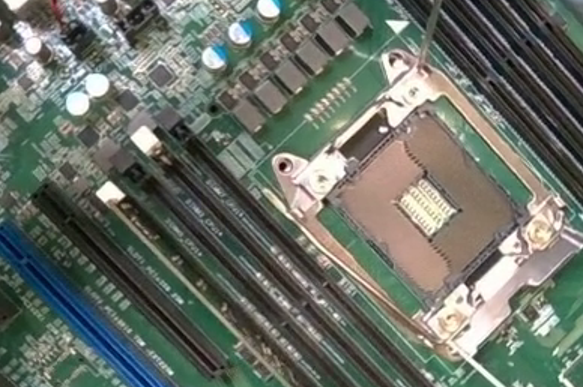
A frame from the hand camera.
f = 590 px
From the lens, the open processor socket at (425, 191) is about 22.0 cm away.
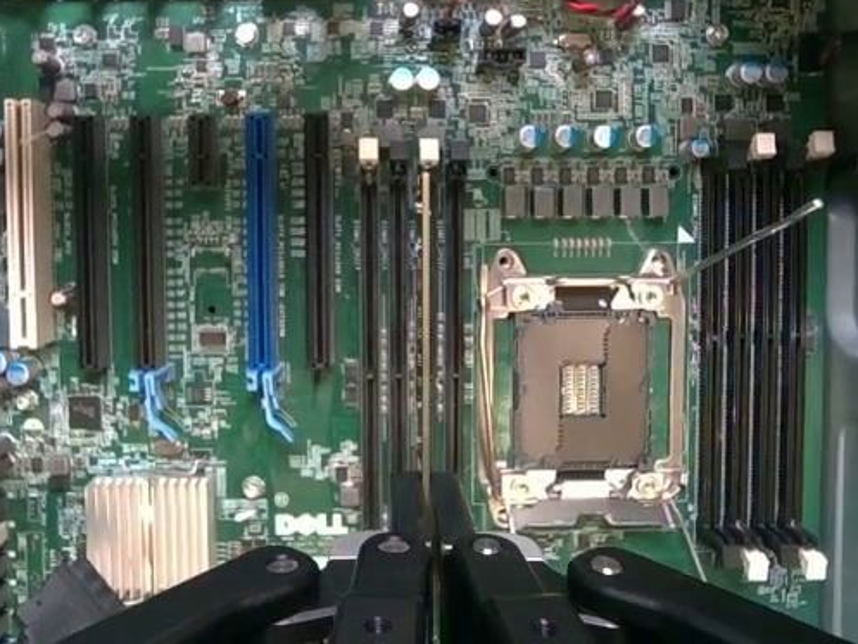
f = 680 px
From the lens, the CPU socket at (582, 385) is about 25.1 cm away.
